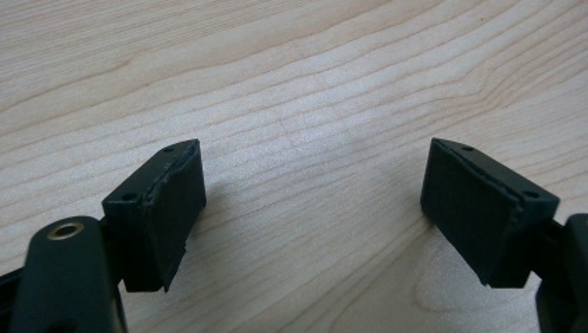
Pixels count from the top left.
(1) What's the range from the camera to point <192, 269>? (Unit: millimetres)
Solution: 94
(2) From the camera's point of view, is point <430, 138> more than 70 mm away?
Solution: Yes.
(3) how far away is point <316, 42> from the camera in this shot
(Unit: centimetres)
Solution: 13.4
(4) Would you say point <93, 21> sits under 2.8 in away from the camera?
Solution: No.
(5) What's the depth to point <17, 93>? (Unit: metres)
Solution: 0.120
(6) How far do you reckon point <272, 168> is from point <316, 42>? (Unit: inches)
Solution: 2.5
